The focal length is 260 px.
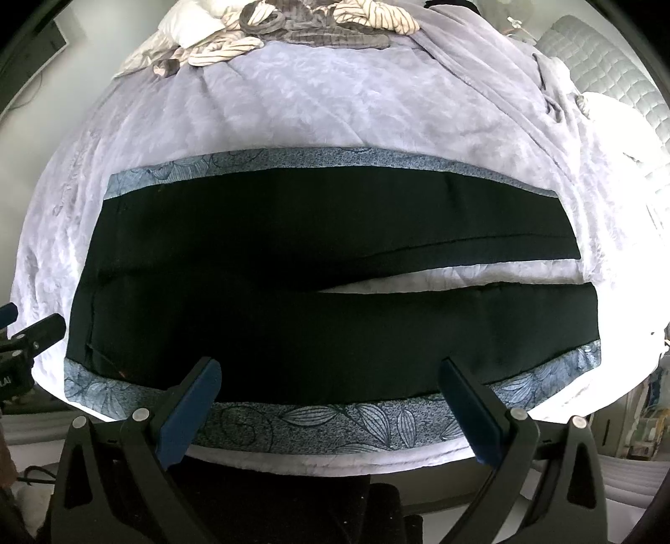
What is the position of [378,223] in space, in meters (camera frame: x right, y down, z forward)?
(0.055, -0.067, 0.278)

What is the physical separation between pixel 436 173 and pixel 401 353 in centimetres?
24.3

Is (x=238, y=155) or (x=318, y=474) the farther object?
(x=238, y=155)

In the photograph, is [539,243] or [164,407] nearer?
[164,407]

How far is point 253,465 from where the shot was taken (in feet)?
0.655

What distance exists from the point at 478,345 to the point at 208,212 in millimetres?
339

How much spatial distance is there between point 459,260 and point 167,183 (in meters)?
0.399

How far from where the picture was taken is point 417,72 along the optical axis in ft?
1.236

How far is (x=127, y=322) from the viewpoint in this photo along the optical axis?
222 millimetres

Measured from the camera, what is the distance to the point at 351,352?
0.691 feet

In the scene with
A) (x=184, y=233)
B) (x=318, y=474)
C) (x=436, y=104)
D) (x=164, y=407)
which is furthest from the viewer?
(x=436, y=104)

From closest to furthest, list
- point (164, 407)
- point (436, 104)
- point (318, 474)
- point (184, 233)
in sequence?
point (164, 407), point (318, 474), point (184, 233), point (436, 104)

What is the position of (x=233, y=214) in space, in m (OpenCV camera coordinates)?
(-0.114, -0.083, 0.284)

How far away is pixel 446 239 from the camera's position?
27.5 cm

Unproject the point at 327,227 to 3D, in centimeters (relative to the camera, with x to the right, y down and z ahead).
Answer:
(-0.2, -6.1, 27.6)

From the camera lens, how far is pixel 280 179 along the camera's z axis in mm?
294

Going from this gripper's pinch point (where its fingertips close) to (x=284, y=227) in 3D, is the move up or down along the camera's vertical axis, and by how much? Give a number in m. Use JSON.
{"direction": "up", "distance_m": 0.100}

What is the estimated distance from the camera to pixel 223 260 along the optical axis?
268 millimetres

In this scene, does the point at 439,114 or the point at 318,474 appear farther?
the point at 439,114

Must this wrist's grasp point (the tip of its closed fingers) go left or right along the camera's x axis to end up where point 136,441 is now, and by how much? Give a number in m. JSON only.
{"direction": "left", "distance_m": 0.058}

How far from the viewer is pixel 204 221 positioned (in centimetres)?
28.2

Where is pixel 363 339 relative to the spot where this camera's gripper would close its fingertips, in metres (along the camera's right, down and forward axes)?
(0.028, 0.011, 0.086)

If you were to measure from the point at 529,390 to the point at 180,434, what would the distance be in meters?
0.305

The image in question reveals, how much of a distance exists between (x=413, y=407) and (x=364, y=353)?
6.6 cm

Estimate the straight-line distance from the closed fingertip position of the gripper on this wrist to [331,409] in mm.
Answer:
94

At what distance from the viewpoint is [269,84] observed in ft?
1.118

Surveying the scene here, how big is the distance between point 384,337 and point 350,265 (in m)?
0.085
